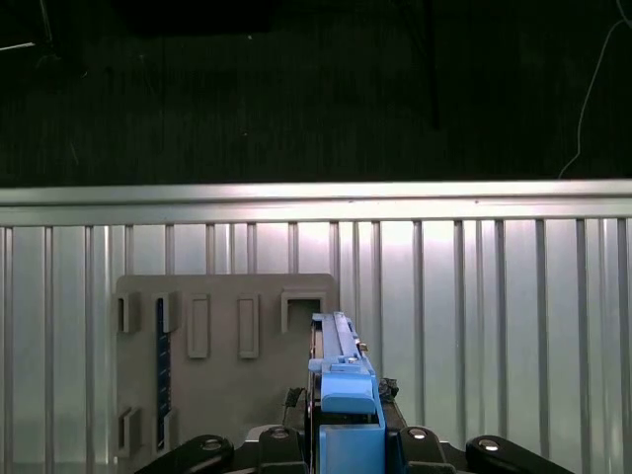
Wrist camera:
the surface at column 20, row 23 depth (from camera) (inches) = 44
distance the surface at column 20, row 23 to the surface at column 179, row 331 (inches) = 50
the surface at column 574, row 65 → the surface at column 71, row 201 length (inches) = 56
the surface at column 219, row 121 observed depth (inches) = 47
